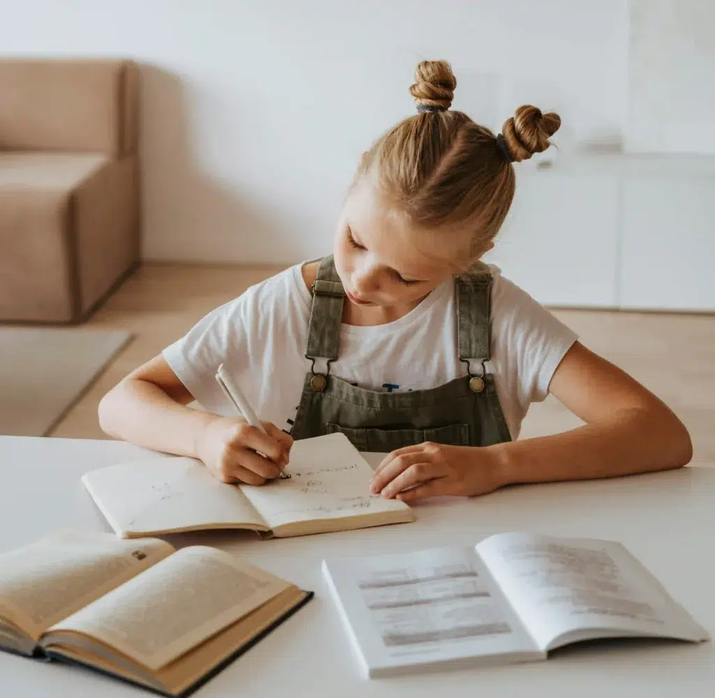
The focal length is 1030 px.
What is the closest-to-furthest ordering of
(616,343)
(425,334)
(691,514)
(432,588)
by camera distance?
(432,588) < (691,514) < (425,334) < (616,343)

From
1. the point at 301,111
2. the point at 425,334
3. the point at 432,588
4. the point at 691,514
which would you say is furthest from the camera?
the point at 301,111

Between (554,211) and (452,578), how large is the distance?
2896 millimetres

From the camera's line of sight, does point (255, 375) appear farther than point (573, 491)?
Yes

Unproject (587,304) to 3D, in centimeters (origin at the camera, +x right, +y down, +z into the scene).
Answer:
(83, -16, 369)

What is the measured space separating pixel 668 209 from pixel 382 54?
1180 mm

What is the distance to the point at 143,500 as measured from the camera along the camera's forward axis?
1.02 m

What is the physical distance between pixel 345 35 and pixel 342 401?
8.95ft

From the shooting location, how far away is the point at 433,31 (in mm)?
3736

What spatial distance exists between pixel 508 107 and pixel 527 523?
2.86m

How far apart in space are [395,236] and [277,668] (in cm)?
53

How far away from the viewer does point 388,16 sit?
375 centimetres

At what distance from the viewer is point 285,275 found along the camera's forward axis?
1381mm

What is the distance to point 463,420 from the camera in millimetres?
1367

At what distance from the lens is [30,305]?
11.0 ft

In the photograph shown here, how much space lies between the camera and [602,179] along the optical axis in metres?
3.59

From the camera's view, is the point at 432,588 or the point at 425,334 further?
the point at 425,334

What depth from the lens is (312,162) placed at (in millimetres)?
3926

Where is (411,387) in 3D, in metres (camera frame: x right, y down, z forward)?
(0.07, 0.05, 1.37)

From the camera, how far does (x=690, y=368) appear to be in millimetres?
3072

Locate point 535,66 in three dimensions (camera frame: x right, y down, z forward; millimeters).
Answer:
(642, -1016, 3693)

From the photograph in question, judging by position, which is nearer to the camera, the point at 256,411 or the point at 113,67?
the point at 256,411

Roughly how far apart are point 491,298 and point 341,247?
0.27m
